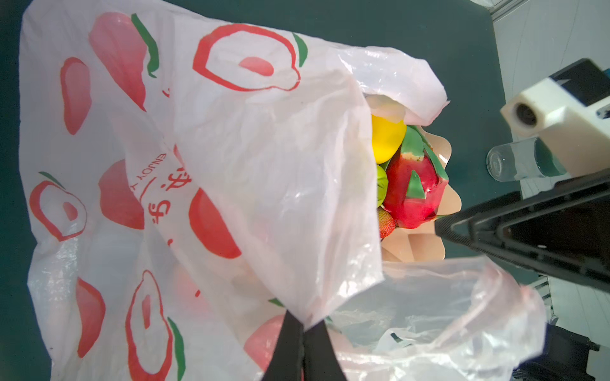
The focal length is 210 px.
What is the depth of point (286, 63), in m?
0.121
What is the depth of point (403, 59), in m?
0.166
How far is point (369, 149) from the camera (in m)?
0.094
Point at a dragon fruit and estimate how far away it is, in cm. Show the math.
Pixel: (418, 179)
Edges: (386, 169), (443, 190)
Size in the image = sqrt((443 - 386)^2 + (190 - 169)^2) = 61 px
Physical size ≈ 8.4 cm
Distance = focal length * physical size / size in the image = 210 * 8.4 / 61 = 28.9 cm
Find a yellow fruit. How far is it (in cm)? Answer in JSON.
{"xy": [388, 132], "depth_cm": 28.4}
